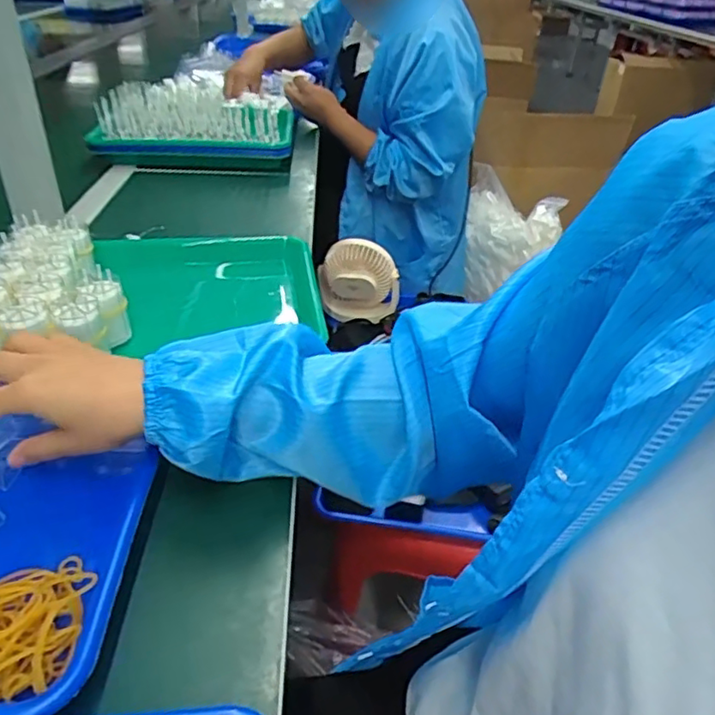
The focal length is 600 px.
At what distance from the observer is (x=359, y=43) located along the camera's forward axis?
120.8 cm

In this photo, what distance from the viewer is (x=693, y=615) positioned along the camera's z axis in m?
0.212

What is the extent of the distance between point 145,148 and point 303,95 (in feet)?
1.253

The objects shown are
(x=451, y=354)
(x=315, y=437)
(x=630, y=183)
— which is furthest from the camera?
(x=315, y=437)

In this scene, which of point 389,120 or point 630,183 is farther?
point 389,120

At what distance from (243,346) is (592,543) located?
0.882ft

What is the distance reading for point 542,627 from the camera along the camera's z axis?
0.296m

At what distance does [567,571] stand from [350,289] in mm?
953

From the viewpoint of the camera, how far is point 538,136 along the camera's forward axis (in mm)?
1820

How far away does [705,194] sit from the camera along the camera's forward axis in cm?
23.5

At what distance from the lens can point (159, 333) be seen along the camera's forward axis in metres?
0.763

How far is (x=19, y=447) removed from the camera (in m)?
0.422

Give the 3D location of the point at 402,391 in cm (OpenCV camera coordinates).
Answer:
(3.1, 2.3, 41.4)

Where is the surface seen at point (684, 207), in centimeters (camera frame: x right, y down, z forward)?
(13.4, -6.2, 24.0)

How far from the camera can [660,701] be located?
8.61 inches

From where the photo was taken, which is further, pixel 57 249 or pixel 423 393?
pixel 57 249

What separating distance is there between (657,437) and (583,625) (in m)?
0.095

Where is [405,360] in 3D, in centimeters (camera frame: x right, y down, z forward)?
(3.4, 0.2, 41.8)

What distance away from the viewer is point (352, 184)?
1268 mm

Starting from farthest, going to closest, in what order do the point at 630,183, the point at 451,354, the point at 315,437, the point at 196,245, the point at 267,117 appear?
1. the point at 267,117
2. the point at 196,245
3. the point at 315,437
4. the point at 451,354
5. the point at 630,183

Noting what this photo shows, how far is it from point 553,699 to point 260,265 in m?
0.564

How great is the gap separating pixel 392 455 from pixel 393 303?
2.734 ft
